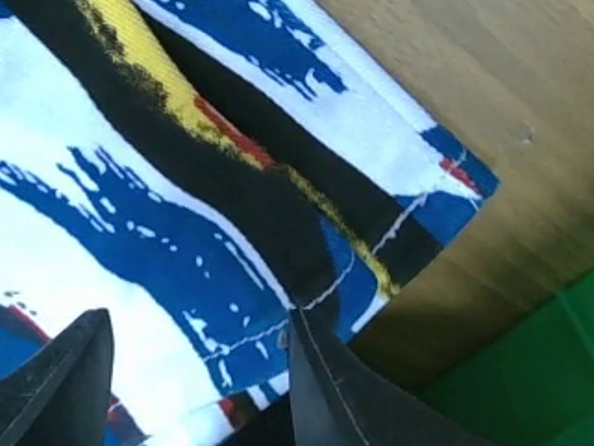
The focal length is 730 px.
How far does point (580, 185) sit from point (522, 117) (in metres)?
0.029

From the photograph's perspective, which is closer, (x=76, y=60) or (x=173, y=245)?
(x=76, y=60)

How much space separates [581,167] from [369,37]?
0.070m

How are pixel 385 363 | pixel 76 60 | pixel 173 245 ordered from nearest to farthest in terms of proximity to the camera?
pixel 76 60
pixel 173 245
pixel 385 363

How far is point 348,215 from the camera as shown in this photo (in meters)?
0.196

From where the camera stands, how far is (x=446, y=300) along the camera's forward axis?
0.222 m

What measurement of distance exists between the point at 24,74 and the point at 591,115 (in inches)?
5.51

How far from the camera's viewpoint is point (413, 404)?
96mm

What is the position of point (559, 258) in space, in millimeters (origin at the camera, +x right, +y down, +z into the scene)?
(75, 10, 217)

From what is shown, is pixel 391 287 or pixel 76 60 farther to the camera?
pixel 391 287

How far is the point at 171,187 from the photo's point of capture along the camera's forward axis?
0.185 m

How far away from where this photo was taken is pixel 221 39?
16.7 centimetres

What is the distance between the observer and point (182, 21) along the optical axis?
16.4cm

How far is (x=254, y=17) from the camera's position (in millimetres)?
165

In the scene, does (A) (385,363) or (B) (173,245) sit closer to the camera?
(B) (173,245)

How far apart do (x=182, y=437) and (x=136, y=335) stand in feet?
0.125

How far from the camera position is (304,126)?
0.181m

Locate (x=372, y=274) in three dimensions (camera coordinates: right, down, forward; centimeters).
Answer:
(2.1, 1.4, 20.5)

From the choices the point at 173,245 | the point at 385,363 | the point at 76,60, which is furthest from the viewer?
the point at 385,363

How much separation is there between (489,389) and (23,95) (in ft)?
0.504

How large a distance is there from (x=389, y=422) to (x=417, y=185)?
0.111 m

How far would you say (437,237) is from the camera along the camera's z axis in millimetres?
203

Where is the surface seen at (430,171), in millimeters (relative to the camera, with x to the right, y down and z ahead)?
(34, -13, 191)
